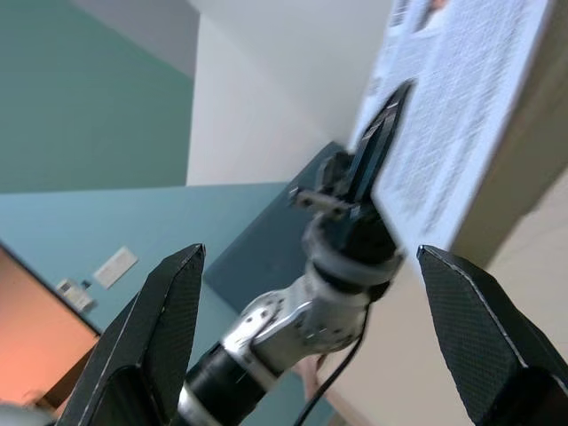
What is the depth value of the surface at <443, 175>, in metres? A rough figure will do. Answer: 0.13 m.
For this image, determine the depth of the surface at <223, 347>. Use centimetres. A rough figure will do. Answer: 27 cm.
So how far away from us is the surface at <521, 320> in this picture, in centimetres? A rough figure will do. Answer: 7 cm.
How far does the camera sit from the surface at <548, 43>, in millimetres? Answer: 101 mm.
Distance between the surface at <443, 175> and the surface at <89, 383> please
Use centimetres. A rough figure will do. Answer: 12 cm.
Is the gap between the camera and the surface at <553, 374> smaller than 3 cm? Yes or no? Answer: No.
